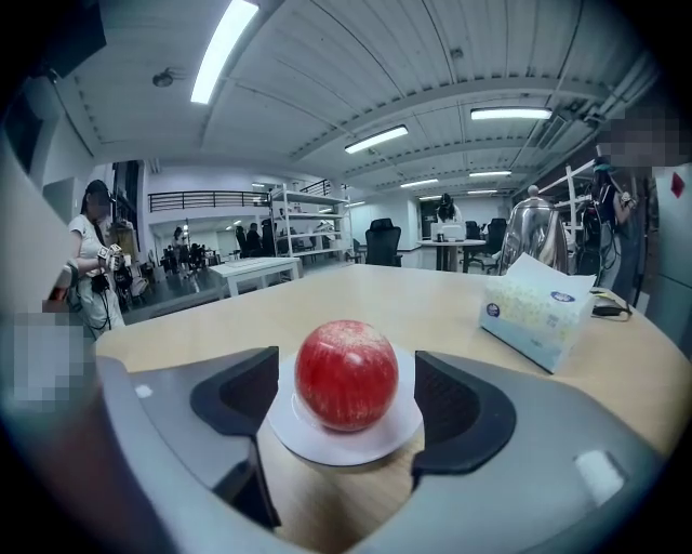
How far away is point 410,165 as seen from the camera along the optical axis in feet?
11.71

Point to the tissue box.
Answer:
(537, 308)

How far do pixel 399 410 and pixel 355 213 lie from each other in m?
5.81

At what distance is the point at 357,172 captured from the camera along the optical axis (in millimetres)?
3928

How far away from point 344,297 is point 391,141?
3527mm

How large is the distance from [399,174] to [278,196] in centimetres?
335.4

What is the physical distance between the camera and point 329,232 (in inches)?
140.22

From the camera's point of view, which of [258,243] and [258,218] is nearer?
[258,243]

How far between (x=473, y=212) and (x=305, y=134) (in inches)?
199.26

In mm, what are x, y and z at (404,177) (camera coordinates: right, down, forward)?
(1682, -2822, 4392)

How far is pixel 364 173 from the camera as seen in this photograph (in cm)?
386.4

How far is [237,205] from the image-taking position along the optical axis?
6328 mm

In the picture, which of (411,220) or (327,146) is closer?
(327,146)

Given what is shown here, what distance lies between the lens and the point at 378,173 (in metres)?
4.06

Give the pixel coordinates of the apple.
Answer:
(346, 373)

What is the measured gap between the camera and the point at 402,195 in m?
4.51

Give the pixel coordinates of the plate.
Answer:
(346,443)

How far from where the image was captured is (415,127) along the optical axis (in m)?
2.11

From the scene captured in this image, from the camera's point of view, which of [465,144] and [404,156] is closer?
[465,144]

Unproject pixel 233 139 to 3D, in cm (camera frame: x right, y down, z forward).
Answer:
(-192.1, -219.6, 190.7)
